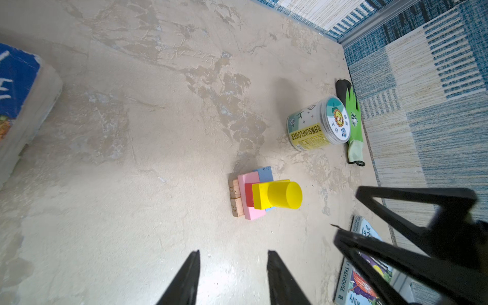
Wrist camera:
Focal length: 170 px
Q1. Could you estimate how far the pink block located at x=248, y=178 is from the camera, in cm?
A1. The pink block located at x=248, y=178 sits about 24.8 centimeters away.

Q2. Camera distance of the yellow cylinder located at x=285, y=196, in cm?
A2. I'd say 19.9 centimeters.

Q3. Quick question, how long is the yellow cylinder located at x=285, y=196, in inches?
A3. close to 1.6 inches

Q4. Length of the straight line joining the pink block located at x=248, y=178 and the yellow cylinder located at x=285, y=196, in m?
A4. It comes to 0.064 meters.

